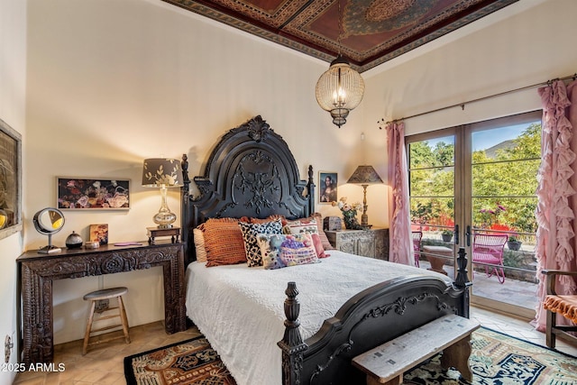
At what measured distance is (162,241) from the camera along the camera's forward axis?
3.01m

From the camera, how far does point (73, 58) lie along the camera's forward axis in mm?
2750

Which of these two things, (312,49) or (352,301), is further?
(312,49)

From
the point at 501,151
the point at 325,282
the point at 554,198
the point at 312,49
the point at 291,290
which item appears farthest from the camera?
the point at 312,49

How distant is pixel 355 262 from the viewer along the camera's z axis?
9.75 ft

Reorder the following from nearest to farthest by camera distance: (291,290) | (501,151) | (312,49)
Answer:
(291,290), (501,151), (312,49)

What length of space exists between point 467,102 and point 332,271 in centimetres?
278

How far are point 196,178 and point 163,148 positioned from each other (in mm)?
479

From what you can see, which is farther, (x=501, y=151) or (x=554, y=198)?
(x=501, y=151)

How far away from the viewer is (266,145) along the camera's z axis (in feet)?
12.5

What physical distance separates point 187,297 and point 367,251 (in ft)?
8.56

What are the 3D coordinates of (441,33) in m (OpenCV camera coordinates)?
(1.98, -2.05, 3.69)

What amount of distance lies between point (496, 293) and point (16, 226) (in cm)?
481

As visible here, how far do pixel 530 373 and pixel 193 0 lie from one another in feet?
15.3

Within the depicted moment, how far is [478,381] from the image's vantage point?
2117mm

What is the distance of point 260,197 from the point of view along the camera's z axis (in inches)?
147

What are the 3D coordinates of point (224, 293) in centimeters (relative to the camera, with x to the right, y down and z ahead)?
(-51, 80, 226)

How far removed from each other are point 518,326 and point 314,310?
269cm

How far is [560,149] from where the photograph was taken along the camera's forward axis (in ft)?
9.10

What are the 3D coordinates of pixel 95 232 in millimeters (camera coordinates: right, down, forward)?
(-1888, 387, 2787)

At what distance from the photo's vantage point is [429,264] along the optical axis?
13.5 ft

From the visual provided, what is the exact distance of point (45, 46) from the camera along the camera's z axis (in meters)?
2.63
